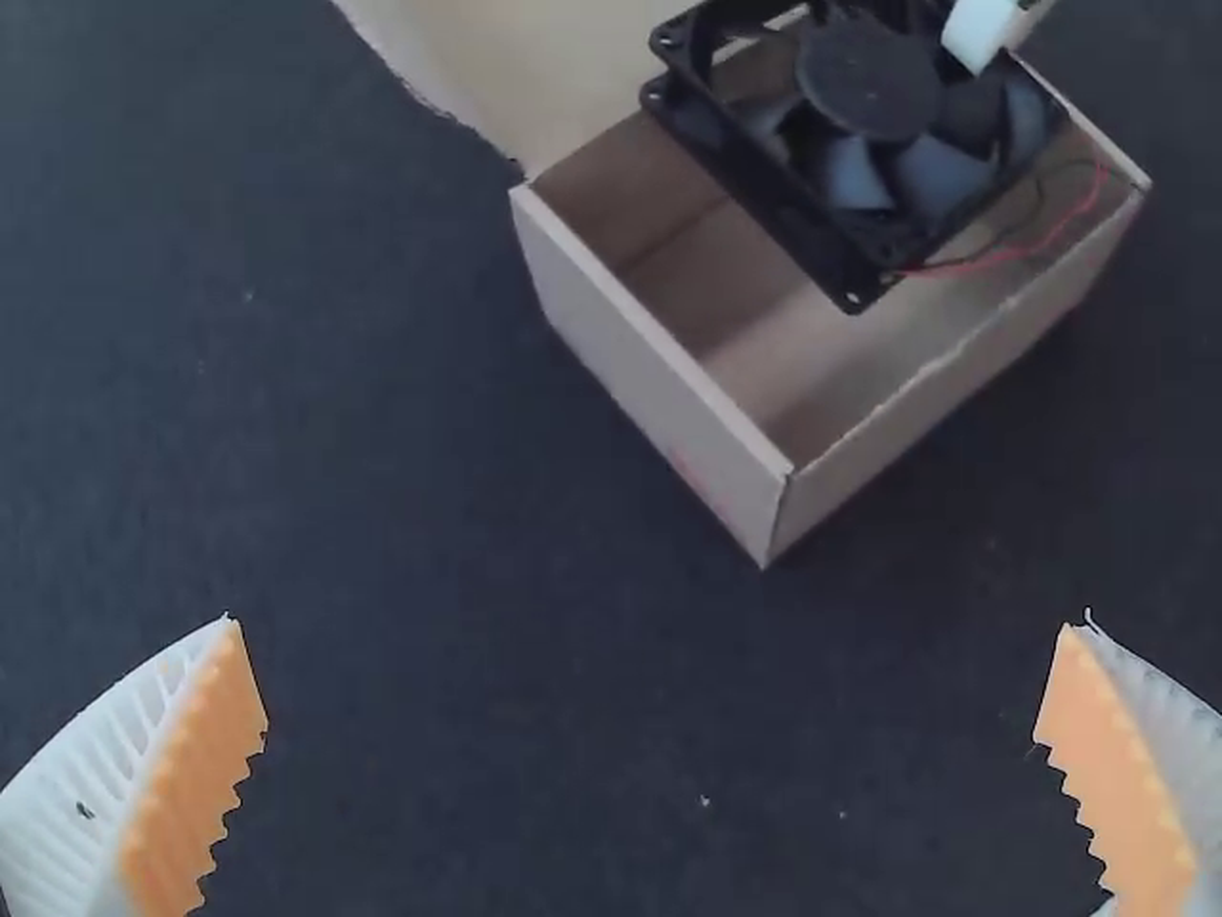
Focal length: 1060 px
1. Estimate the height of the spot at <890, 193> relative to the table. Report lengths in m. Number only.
0.131
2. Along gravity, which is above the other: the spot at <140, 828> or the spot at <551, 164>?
spot at <140, 828>
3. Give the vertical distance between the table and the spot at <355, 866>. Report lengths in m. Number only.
0.000
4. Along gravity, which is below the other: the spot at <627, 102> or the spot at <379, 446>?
spot at <379, 446>
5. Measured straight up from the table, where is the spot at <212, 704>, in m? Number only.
0.242
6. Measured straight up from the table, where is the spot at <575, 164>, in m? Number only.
0.086
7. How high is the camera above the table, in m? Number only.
0.354
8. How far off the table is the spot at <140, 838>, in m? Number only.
0.261
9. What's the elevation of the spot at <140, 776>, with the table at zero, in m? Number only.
0.256
